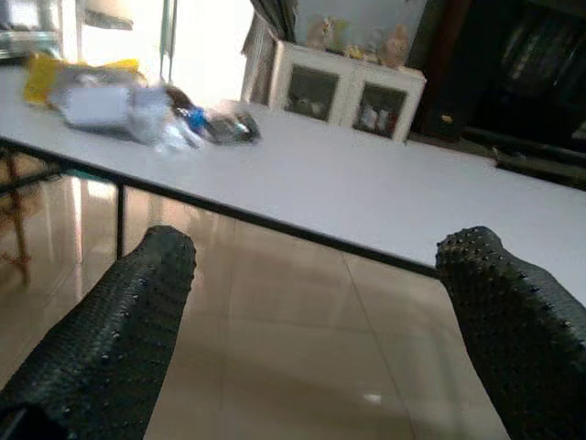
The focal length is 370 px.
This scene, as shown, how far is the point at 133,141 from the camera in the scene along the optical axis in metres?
0.542

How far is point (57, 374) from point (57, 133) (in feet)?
1.831

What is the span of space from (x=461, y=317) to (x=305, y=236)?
0.343 metres

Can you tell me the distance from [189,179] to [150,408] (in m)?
0.419

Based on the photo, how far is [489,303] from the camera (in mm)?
76

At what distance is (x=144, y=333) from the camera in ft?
0.231

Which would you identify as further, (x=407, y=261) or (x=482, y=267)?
(x=407, y=261)

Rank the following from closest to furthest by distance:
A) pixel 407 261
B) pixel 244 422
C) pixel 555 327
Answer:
1. pixel 555 327
2. pixel 407 261
3. pixel 244 422

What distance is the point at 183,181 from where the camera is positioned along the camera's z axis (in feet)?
1.514

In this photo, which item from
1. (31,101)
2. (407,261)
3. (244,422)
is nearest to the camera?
(407,261)

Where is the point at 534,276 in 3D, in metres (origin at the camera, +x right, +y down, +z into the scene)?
(0.046, 0.012, 0.071)

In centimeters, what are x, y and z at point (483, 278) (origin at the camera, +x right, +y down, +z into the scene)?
(4.0, 1.3, 7.8)

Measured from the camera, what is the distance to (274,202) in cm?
46.8

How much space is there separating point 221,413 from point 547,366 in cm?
99.1

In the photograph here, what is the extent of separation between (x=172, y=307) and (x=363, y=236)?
14.61 inches

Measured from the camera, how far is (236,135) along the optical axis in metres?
0.632

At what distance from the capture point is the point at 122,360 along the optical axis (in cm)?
6.2

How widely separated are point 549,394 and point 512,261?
25 millimetres

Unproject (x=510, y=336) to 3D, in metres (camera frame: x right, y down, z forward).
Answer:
(0.041, 0.023, 0.070)

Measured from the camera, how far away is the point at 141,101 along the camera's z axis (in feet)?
1.704

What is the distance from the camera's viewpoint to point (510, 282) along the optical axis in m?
0.072

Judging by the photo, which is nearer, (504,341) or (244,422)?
(504,341)
